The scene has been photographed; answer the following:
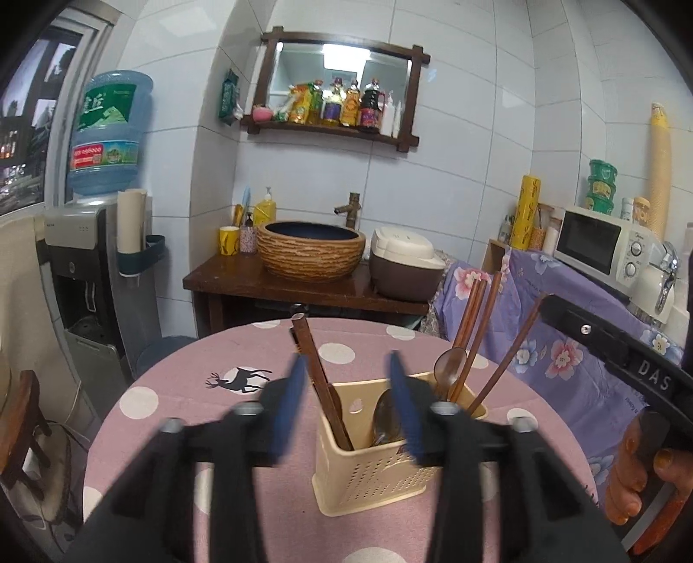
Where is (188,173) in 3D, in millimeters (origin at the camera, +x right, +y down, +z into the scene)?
(-499, -367, 668)

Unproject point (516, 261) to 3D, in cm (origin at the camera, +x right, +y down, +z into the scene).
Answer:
(76.2, -13.0, 102.4)

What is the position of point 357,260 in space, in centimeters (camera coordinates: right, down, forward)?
(3.4, -10.1, 89.2)

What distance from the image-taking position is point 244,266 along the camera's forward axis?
2.950ft

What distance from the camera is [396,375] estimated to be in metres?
0.104

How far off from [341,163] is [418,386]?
114.5cm

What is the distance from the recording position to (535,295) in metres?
0.883

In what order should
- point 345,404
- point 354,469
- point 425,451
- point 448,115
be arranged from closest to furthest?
point 425,451 < point 354,469 < point 345,404 < point 448,115

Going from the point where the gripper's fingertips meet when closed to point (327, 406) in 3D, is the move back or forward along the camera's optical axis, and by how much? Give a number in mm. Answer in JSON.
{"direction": "forward", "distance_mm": 43}

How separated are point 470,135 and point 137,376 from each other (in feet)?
5.642

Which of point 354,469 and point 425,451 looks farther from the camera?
point 354,469

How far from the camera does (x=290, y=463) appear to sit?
0.275 m

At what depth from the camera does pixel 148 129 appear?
0.578 meters

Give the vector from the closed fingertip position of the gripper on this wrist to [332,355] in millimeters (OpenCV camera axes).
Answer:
(-28, 92, 378)

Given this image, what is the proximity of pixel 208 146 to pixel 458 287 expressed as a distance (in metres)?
0.980

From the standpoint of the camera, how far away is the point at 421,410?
7.9 cm

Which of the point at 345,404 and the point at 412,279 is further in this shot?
the point at 412,279

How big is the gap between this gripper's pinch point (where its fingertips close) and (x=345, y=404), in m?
0.115

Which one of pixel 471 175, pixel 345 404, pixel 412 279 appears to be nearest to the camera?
pixel 345 404

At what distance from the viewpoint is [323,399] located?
0.171 m

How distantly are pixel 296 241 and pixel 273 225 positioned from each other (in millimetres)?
269

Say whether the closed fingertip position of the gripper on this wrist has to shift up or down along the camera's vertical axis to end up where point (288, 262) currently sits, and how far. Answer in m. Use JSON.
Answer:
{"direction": "up", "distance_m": 0.120}

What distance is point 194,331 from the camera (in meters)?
0.873

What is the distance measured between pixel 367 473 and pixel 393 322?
701 mm

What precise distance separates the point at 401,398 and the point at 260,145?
3.967 feet

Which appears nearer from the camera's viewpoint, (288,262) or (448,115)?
(288,262)

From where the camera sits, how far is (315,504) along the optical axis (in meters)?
0.225
